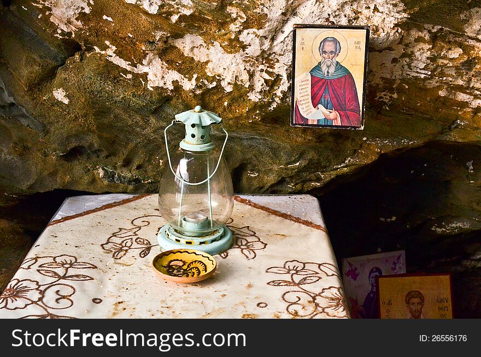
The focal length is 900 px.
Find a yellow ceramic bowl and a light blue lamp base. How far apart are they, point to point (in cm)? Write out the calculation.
Yellow ceramic bowl: pixel (184, 265), depth ~ 150.3 cm
Light blue lamp base: pixel (201, 247), depth ~ 154.9 cm
Gap in the image plane ~ 3.7 cm
Depth gap = 154.9 - 150.3 = 4.6 cm
Total distance = sqrt(gap in the image plane**2 + depth gap**2) = sqrt(3.7**2 + 4.6**2) = 5.9 cm
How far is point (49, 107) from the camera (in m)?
1.737
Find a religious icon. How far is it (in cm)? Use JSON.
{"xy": [329, 76], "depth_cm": 162.8}
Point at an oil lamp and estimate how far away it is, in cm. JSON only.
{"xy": [195, 188], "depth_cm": 157.3}
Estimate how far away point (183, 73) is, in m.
1.681
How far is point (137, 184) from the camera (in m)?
1.851
